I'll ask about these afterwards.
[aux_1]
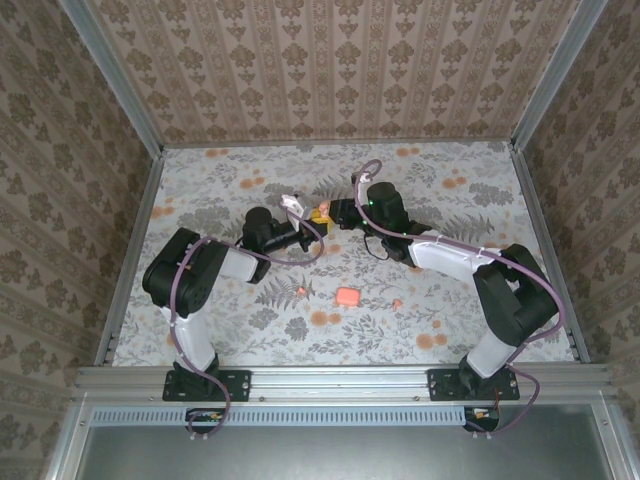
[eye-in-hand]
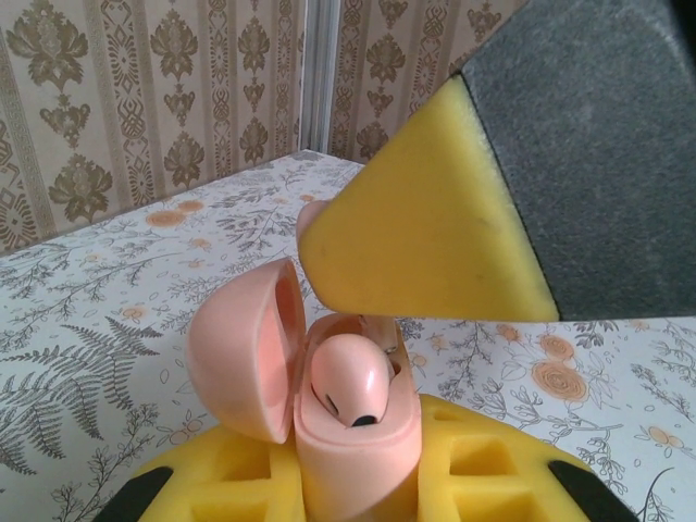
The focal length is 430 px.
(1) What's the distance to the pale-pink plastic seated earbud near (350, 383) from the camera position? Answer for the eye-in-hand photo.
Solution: 6.3 cm
